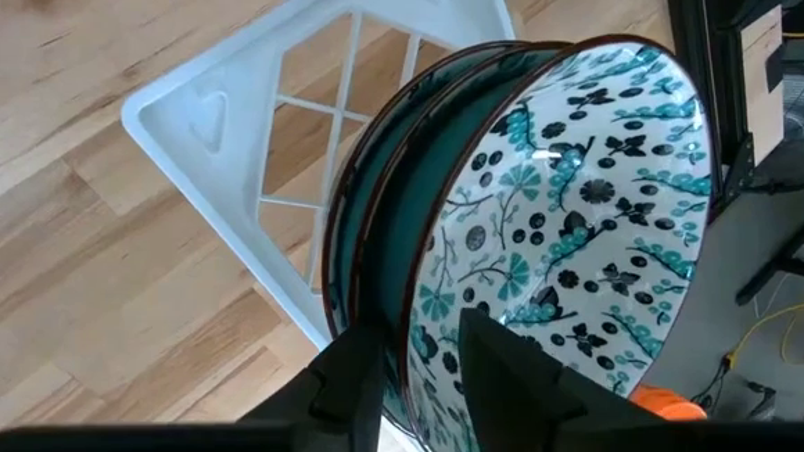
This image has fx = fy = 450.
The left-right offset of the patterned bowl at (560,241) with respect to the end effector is 6 centimetres to the right.
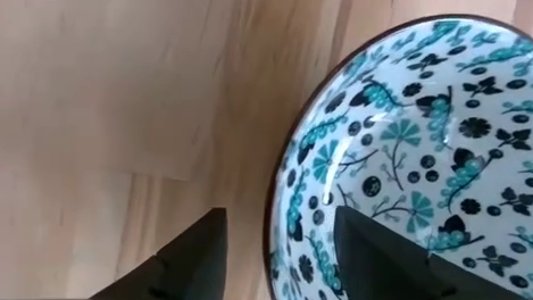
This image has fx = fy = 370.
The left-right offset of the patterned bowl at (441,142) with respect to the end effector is 7 centimetres to the right.
